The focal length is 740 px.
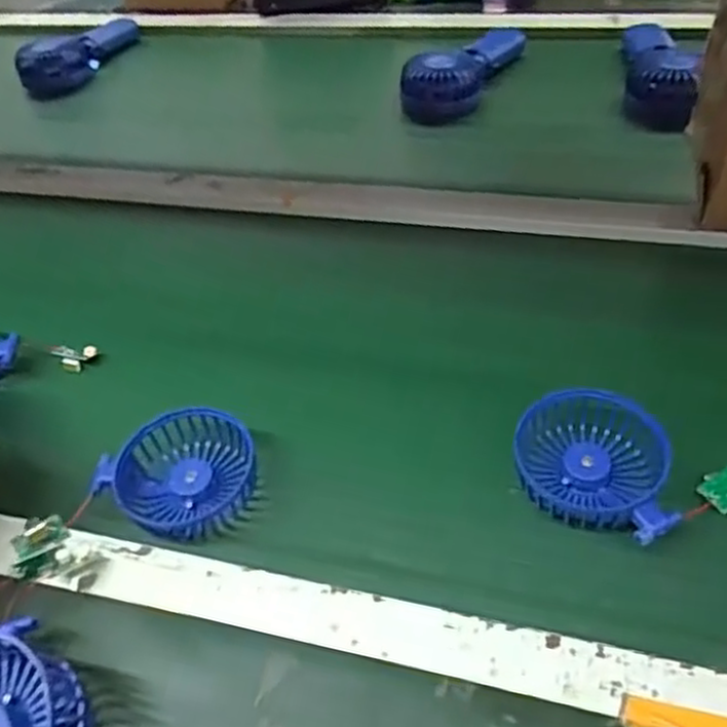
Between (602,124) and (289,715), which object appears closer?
(289,715)

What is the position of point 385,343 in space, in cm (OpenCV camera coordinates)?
(2.6, -2.3, 85.8)

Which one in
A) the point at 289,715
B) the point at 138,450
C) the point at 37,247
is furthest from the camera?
the point at 37,247

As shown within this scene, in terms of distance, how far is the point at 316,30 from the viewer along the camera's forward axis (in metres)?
0.988

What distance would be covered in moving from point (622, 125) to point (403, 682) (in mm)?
594

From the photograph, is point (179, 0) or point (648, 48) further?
point (179, 0)

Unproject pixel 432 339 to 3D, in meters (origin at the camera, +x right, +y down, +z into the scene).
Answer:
(0.080, -0.028, 0.854)

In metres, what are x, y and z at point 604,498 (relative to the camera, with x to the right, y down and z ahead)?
(0.146, 0.082, 0.447)

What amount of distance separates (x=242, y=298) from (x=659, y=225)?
0.441 m

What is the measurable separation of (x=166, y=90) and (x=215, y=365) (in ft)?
1.300

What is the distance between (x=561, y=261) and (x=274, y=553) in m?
0.471

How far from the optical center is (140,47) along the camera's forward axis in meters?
0.970

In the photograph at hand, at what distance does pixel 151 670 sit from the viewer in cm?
39.4

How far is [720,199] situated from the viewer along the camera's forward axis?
1.787 ft

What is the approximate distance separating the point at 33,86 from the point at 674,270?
2.489ft

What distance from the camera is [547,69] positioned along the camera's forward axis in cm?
80.3

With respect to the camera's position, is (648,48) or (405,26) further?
(405,26)

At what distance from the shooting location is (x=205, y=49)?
0.993 meters

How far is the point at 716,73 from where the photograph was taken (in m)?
0.491

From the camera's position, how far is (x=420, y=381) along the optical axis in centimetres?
86.6

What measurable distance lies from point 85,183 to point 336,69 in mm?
421

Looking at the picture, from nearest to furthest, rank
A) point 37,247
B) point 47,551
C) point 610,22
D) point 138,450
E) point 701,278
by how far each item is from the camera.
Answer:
1. point 47,551
2. point 138,450
3. point 701,278
4. point 610,22
5. point 37,247

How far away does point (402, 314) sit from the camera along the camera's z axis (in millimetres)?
845
